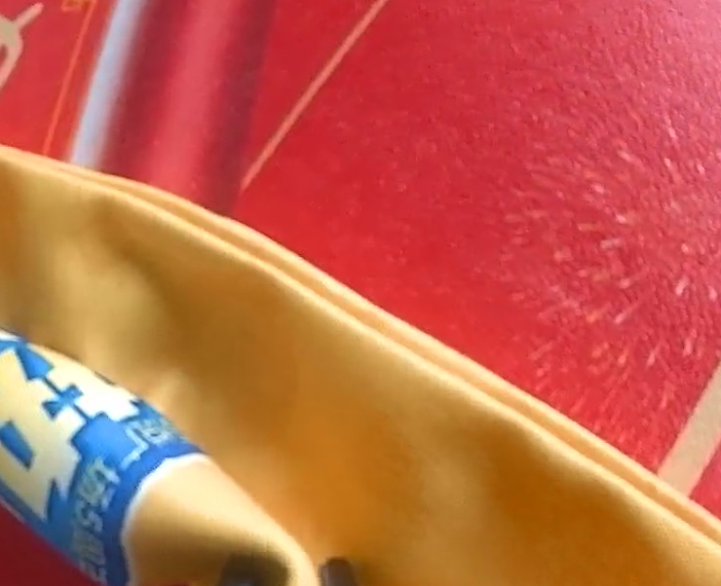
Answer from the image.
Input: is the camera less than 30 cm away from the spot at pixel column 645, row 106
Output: yes
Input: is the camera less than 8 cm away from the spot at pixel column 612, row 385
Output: no
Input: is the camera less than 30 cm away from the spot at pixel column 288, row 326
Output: yes
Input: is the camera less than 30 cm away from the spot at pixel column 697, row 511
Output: yes
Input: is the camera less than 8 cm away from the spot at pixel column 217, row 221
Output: no
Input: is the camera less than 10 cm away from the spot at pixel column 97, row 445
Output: no
